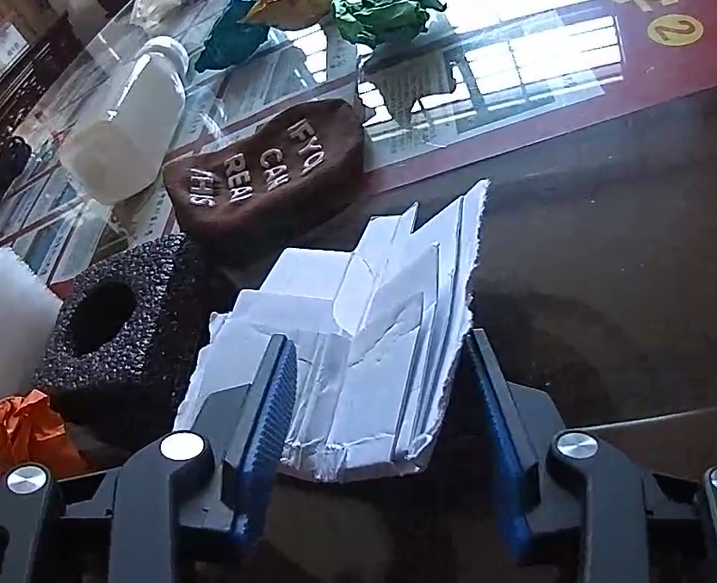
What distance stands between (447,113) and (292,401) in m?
0.135

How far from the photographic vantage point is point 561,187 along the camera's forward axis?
15.2 cm

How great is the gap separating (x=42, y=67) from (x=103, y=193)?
6.135ft

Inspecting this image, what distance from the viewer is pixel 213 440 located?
0.086 metres

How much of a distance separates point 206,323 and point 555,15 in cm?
19.9

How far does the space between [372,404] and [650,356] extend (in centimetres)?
6.7

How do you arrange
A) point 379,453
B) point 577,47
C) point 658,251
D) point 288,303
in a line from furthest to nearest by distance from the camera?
1. point 577,47
2. point 288,303
3. point 658,251
4. point 379,453

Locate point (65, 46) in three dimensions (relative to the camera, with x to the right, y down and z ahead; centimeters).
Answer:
(-118.4, -92.7, 170.7)

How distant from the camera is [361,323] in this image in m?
0.138

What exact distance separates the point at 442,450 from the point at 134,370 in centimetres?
9.5

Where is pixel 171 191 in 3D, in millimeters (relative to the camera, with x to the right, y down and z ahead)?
(-79, -40, 211)

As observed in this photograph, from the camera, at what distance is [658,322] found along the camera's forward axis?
11.5cm

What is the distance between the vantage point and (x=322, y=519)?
130 millimetres

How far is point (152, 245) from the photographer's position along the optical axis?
0.622 ft

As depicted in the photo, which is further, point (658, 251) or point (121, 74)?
point (121, 74)

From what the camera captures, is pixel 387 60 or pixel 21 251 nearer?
pixel 387 60

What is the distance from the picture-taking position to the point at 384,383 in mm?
111

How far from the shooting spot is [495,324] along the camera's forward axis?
0.139m

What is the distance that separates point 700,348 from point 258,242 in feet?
0.512

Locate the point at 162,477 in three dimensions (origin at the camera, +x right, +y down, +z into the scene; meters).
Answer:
(-0.029, 0.029, 0.073)

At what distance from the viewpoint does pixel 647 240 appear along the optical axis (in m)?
0.128

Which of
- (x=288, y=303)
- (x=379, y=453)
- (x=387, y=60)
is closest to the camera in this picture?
(x=379, y=453)

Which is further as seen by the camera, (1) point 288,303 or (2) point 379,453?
(1) point 288,303
